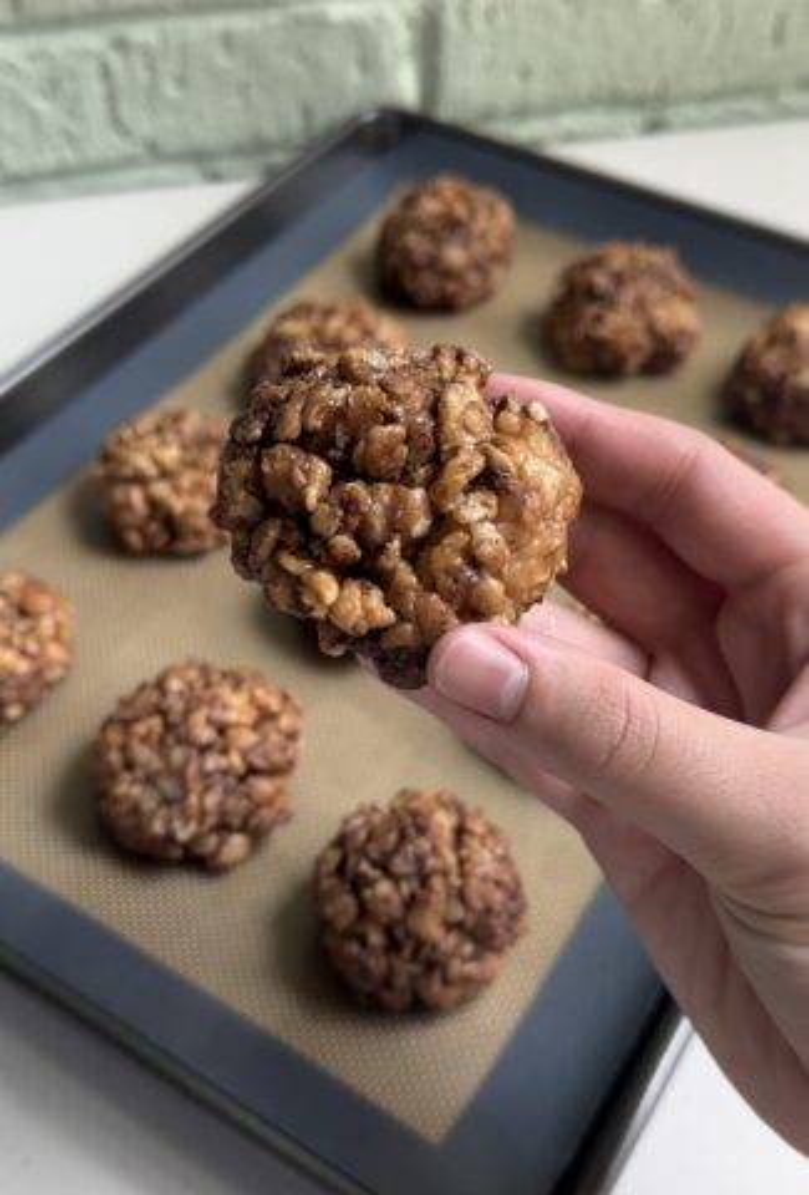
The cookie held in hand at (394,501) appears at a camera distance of 314 millimeters.
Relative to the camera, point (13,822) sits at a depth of 433 millimeters.
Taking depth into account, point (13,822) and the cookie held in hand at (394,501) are 155 millimeters apart.
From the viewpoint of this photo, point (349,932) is 401 millimeters away.
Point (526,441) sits 322 millimeters from the camera.
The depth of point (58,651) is 457 millimeters.
